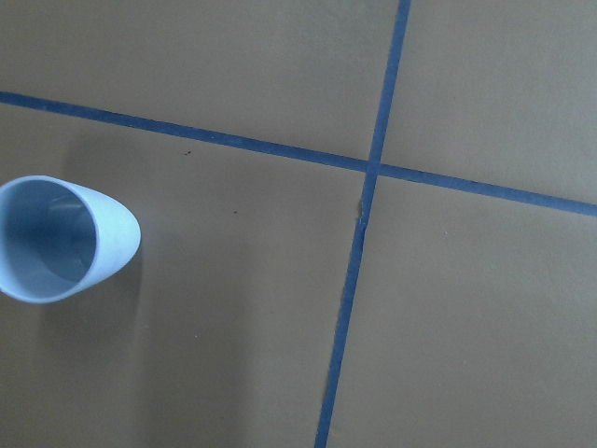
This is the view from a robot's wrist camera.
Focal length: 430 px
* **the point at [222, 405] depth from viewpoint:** 37.1 cm
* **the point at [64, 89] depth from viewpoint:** 37.0 cm
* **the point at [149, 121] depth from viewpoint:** 37.0 cm
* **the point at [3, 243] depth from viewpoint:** 28.2 cm
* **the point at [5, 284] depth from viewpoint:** 26.9 cm
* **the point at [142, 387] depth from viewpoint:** 37.0 cm
